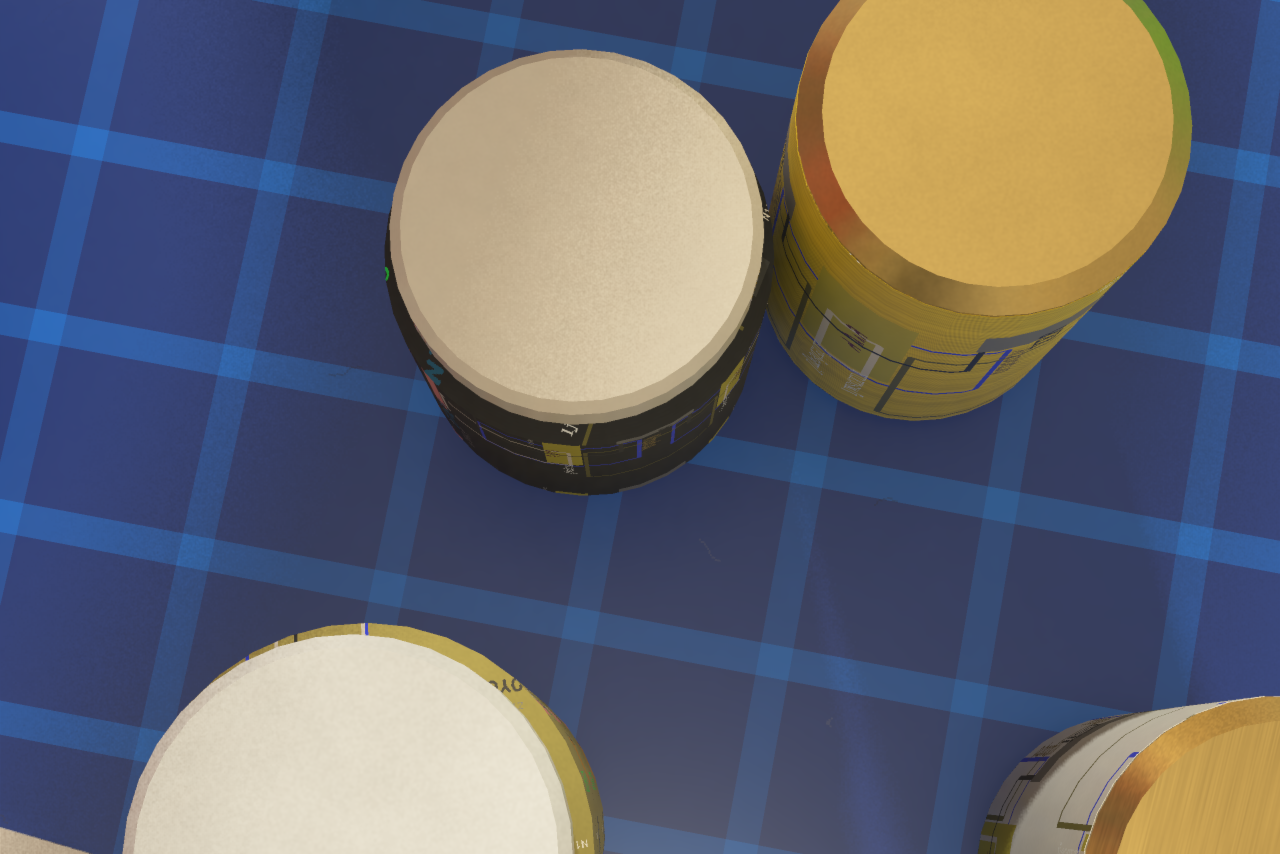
Depth estimate for the can near (967,190), please.
Answer: approx. 382 millimeters
I'd like the distance from the camera to the jar near (580,269).
Answer: approx. 402 millimeters
closer to camera: the surface at (227,723) or the surface at (387,272)?
Answer: the surface at (227,723)
When you look at this picture and think about how far things are from the camera, which would you say is nearer, the surface at (642,586) or the surface at (1123,260)?
Answer: the surface at (1123,260)
Let me know the depth of the surface at (947,0).
Answer: approx. 387 millimeters
Given the surface at (267,715) and the surface at (762,311), return the one farther from the camera.
Answer: the surface at (762,311)
